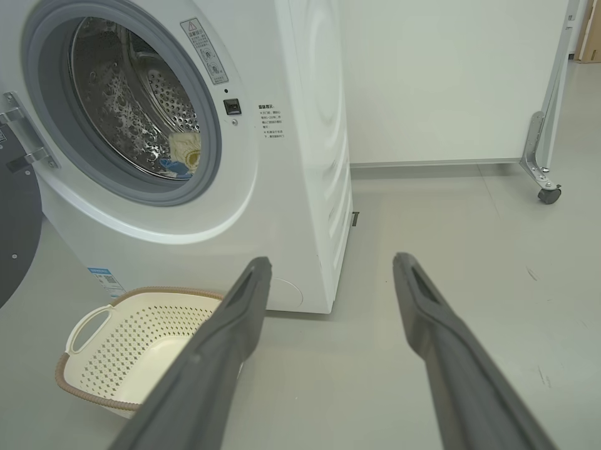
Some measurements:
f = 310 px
farther from viewpoint pixel 152,169 vs pixel 445,167 = pixel 445,167
real distance pixel 152,169 to pixel 362,402 = 60.9 cm
pixel 184,40 observed depth = 41.2 cm
nearest to cam (pixel 156,219|pixel 362,402) = pixel 362,402
pixel 419,405 depth (from camera) = 51.3 cm
pixel 591,396 distance to camera = 45.8 cm
